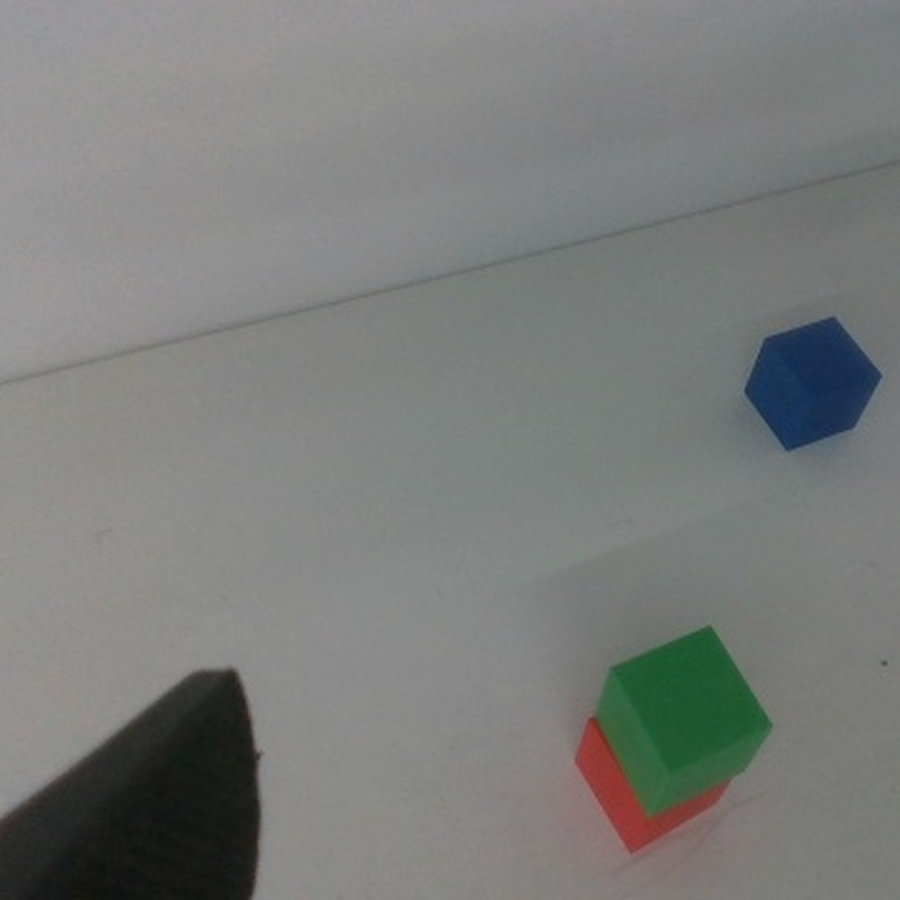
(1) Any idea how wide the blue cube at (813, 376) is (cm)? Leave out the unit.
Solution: 6.9
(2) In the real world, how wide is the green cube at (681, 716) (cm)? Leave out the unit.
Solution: 6.6
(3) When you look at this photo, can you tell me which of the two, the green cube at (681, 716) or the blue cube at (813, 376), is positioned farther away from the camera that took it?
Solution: blue cube
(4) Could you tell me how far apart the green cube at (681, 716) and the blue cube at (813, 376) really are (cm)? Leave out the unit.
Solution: 25.8
